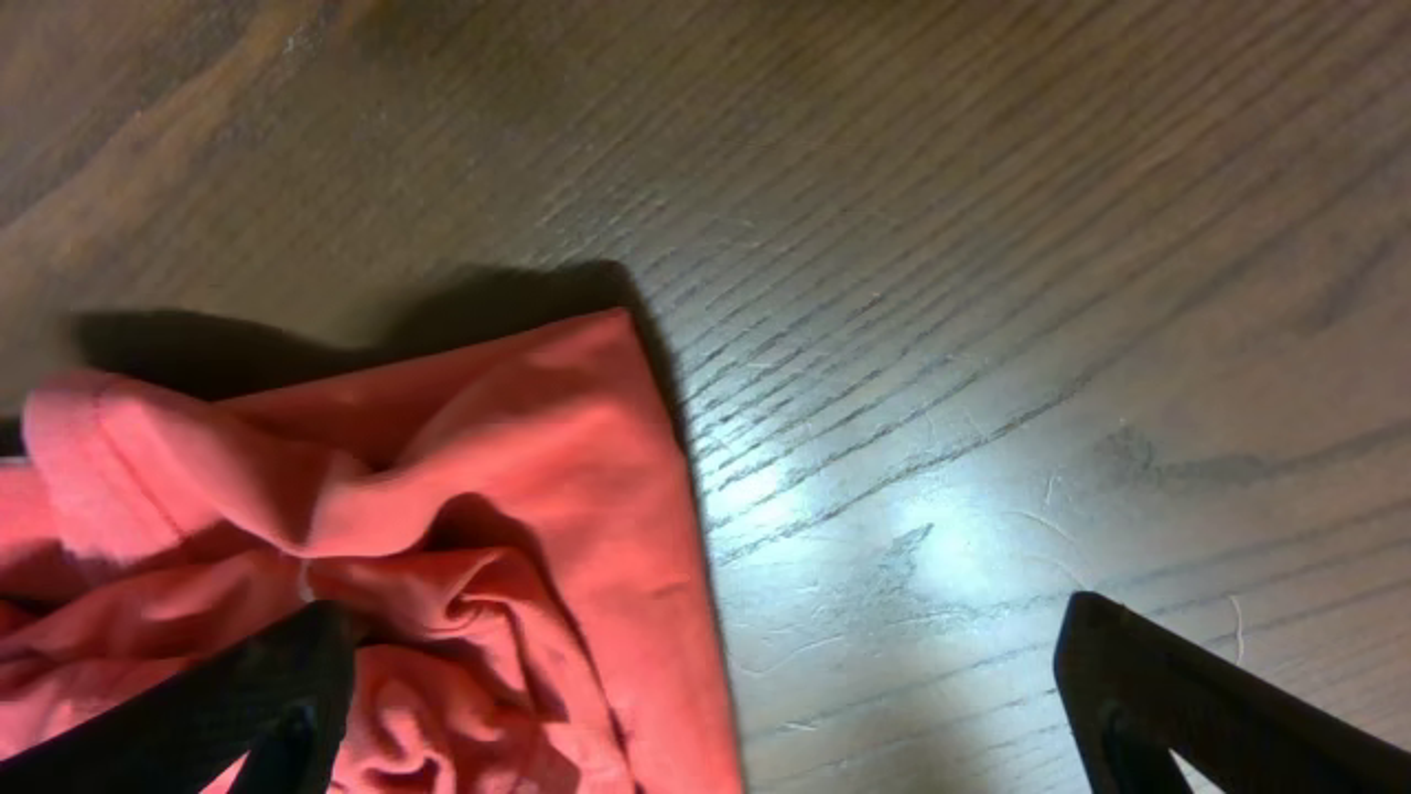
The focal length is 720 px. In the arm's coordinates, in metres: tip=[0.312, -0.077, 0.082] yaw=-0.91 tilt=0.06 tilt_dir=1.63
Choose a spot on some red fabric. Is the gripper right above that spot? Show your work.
Red fabric: at (464, 475)
Going straight down, the gripper lands at: (719, 388)
Error right in the picture ≈ -0.064 m
Error up in the picture ≈ -0.020 m
Picture right, in the arm's axes = (cos(yaw), sin(yaw)) = (cos(-0.91), sin(-0.91)) = (0.614, -0.790)
Picture up, in the arm's axes = (-sin(yaw), cos(yaw)) = (0.790, 0.614)
Move = error right * picture right + error up * picture up = -0.064 * (0.614, -0.790) + (-0.020) * (0.790, 0.614) = (-0.055, 0.038) m
New position = tip + move = (0.312, -0.077) + (-0.055, 0.038) = (0.257, -0.039) m
Distance to move = sqrt((-0.055)^2 + 0.038^2) = 0.067 m
Lined up (within 0.02 m)? 0.067 >= 0.02, so no
